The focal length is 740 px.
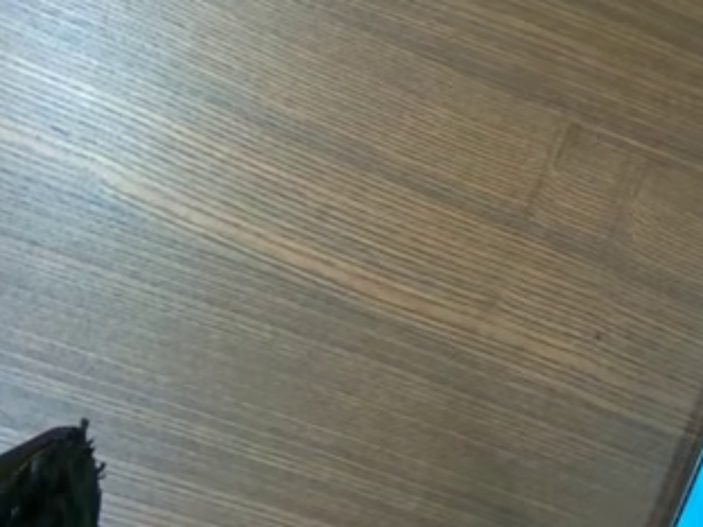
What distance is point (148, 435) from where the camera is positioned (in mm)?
299

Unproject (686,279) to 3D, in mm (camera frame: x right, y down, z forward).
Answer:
(140, 7, 293)

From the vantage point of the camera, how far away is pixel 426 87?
29.4 cm

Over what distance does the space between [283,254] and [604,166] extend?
0.14 m

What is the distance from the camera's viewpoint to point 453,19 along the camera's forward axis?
0.960ft

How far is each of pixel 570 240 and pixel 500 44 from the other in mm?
86

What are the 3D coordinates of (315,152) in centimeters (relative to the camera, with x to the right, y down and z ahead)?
(-1.4, -4.4, 29.5)

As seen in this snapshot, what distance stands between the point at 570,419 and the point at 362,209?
121 millimetres

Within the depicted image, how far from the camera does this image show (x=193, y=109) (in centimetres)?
29.6

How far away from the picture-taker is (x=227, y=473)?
29.9 centimetres

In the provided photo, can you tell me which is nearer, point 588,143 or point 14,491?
point 14,491

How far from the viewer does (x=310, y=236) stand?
0.30m

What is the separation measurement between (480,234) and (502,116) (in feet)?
0.16

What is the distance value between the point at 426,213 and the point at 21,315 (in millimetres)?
159

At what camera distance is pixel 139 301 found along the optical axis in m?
0.30

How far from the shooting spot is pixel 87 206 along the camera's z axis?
297 millimetres

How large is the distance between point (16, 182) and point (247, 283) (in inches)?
3.75

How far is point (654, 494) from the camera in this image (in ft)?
0.97

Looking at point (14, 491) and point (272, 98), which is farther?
point (272, 98)

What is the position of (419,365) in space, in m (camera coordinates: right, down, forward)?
(0.028, 0.040, 0.296)
